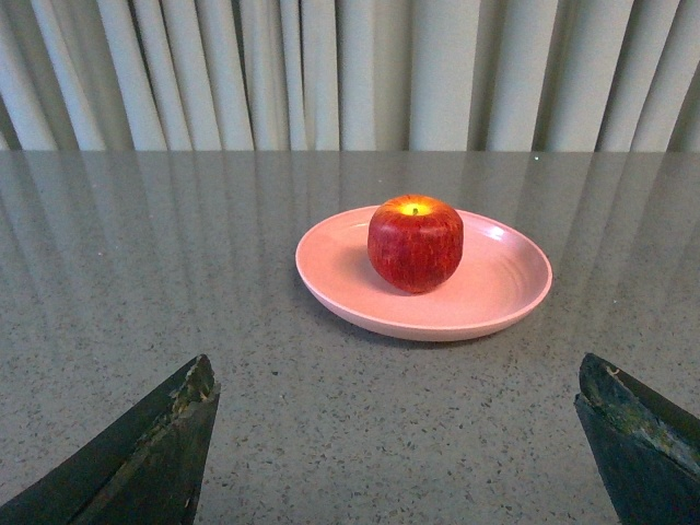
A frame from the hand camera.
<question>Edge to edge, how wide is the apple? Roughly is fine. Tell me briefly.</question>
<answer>68 mm or so.</answer>
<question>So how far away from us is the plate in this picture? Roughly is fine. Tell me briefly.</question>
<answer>350 mm.</answer>
